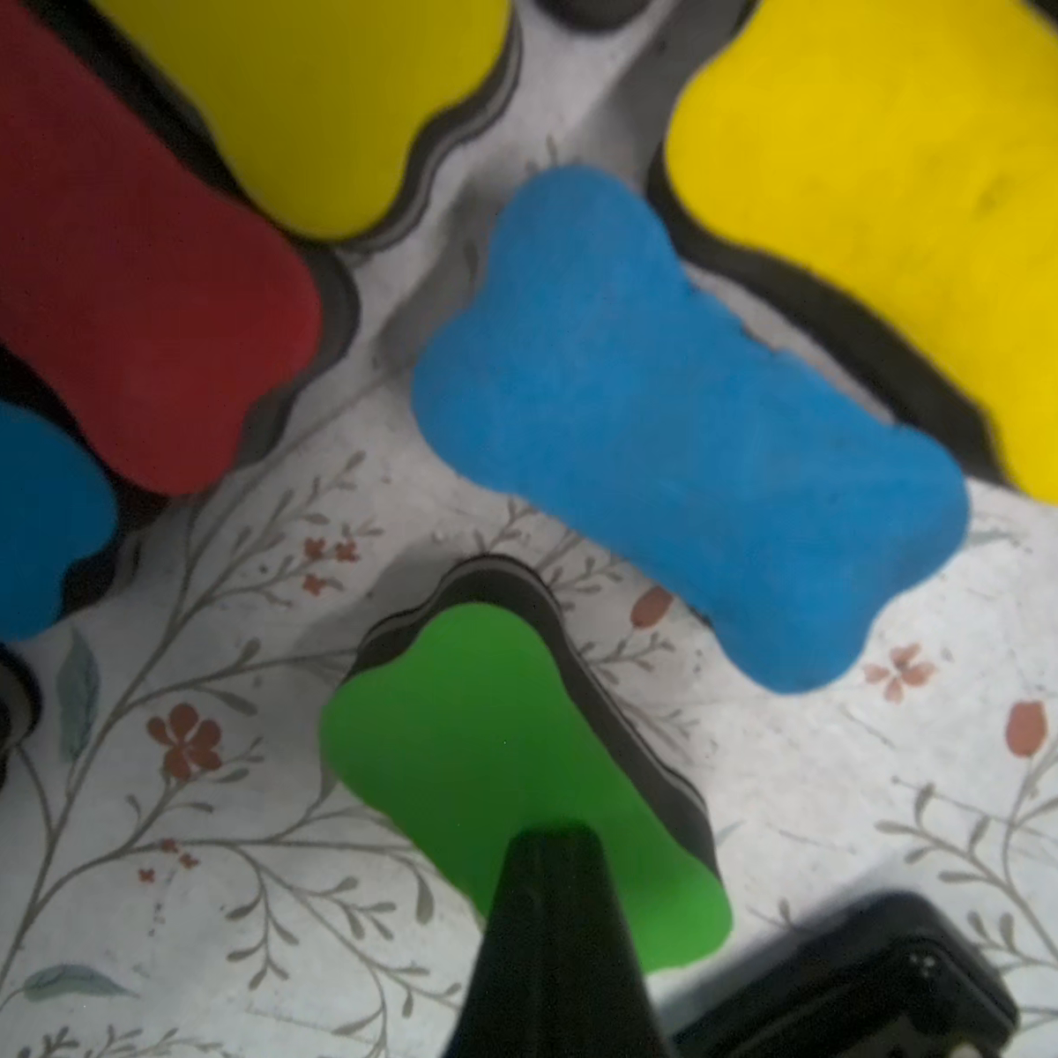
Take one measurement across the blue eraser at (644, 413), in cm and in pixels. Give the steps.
True size ≈ 6.5 cm
Edges: (485, 282), (880, 608)
Apparent size = √((880 − 485)² + (608 − 282)²) = 512 px
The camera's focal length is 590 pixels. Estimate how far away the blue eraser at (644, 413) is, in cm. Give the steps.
Distance from the camera = focal length × true size ÷ apparent size = 590 × 6.5 ÷ 512 = 7.5 cm
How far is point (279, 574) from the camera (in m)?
0.104
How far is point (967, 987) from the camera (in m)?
0.110
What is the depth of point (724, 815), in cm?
11.3
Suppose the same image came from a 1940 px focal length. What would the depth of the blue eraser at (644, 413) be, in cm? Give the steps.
Distance from the camera = focal length × true size ÷ apparent size = 1940 × 6.5 ÷ 512 = 24.6 cm
